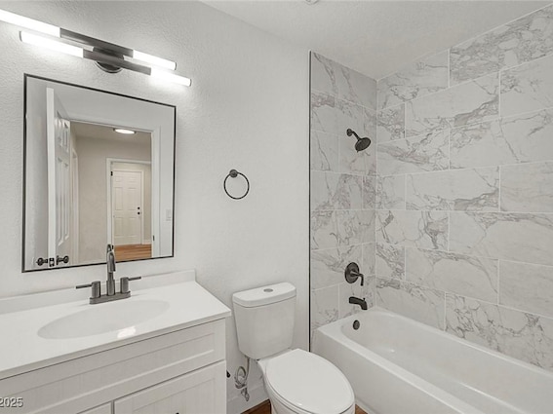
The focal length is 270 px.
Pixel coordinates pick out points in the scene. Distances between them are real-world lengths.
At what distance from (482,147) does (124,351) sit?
2284 millimetres

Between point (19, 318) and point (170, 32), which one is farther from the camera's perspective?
point (170, 32)

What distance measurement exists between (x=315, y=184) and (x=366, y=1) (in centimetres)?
116

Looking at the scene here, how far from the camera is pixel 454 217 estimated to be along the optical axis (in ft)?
6.40

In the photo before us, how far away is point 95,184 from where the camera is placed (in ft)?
4.37

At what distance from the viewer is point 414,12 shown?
163 cm

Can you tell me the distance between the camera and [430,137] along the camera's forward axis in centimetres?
210

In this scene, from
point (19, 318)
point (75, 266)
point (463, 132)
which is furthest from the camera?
point (463, 132)

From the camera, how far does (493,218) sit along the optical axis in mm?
1759

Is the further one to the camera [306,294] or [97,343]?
[306,294]

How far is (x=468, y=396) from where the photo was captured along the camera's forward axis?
5.66 ft

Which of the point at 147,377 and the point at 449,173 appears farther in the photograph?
the point at 449,173

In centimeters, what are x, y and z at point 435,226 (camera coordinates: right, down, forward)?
(122, 15, 207)

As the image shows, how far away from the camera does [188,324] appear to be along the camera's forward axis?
3.49 feet

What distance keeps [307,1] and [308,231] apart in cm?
145

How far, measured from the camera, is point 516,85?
166 centimetres

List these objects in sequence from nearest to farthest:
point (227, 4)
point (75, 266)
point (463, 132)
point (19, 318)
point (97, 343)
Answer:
1. point (97, 343)
2. point (19, 318)
3. point (75, 266)
4. point (227, 4)
5. point (463, 132)

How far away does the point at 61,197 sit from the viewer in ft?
4.07

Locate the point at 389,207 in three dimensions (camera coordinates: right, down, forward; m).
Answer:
(1.01, 0.00, 2.40)

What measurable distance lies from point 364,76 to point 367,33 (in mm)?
577

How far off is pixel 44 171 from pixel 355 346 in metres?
1.99

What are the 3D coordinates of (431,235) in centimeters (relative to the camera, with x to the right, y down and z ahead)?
(121, 22, 210)

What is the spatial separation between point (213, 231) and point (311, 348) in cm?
123
